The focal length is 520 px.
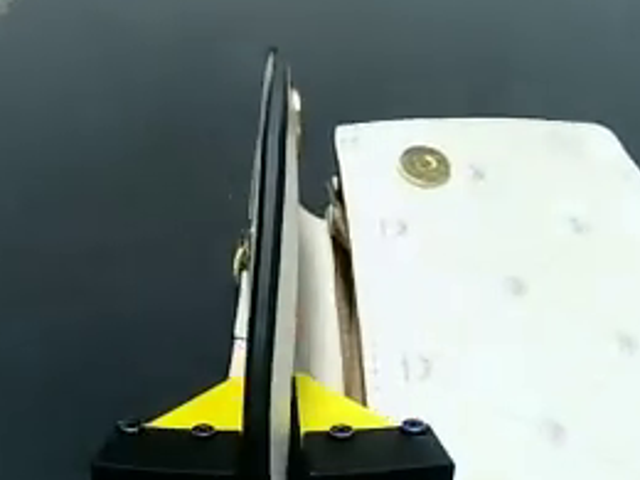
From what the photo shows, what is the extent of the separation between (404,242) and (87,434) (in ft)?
0.481

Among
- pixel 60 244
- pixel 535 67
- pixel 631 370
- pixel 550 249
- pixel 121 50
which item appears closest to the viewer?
pixel 631 370

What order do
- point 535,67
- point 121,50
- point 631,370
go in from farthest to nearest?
point 121,50 > point 535,67 > point 631,370

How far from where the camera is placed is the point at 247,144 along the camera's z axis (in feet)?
0.965

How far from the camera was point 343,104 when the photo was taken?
31.5 cm

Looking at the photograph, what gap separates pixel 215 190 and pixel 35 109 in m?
0.175

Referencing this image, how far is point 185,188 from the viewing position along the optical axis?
273mm

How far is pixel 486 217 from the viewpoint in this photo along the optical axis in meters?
0.167

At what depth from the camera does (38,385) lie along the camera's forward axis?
201mm

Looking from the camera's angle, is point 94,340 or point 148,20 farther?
point 148,20

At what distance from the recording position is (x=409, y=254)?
0.159m

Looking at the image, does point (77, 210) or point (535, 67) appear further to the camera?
point (535, 67)

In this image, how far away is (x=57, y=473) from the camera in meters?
0.176

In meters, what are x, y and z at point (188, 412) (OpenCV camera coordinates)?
(-0.026, 0.035, 0.099)

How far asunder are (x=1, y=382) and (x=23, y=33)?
0.371 metres

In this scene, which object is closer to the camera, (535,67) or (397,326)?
(397,326)

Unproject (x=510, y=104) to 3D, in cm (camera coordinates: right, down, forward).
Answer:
(12.4, -8.4, 31.2)

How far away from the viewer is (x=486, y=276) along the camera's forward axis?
0.504ft

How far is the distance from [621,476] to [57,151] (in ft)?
1.090

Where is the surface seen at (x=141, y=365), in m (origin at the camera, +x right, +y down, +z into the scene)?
(-0.075, 0.055, 0.209)

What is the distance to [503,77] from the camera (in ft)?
1.082

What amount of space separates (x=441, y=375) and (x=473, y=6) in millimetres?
366

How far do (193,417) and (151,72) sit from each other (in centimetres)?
31.1
